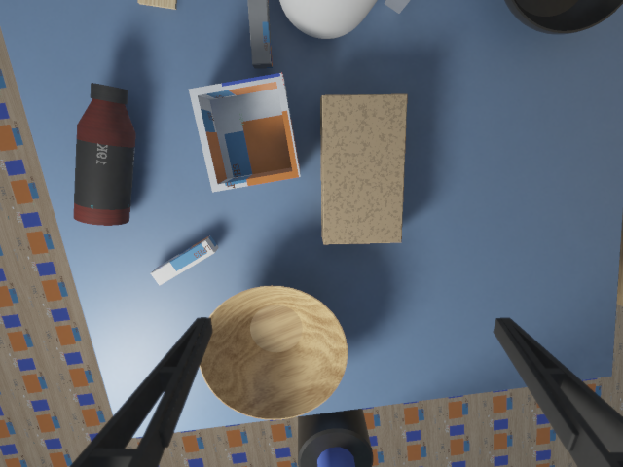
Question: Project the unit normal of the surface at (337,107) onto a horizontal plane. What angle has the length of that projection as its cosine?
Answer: 90°.

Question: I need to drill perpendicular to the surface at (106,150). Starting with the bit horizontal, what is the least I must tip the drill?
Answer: 64°.

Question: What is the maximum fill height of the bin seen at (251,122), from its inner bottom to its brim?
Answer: 4.7 cm.

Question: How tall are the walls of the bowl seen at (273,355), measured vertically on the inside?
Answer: 5.6 cm.

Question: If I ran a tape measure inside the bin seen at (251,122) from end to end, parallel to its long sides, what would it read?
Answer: 7.6 cm.

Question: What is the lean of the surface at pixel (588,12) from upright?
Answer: 40°.

